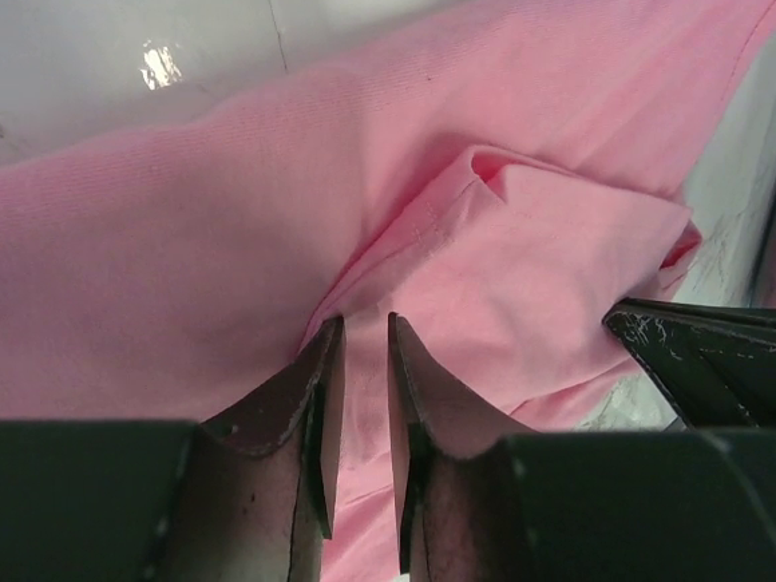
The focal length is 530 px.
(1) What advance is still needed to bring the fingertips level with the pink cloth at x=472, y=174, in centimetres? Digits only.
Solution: 2.7
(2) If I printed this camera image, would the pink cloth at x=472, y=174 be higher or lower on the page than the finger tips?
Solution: higher
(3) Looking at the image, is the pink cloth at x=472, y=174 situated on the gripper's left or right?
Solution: right
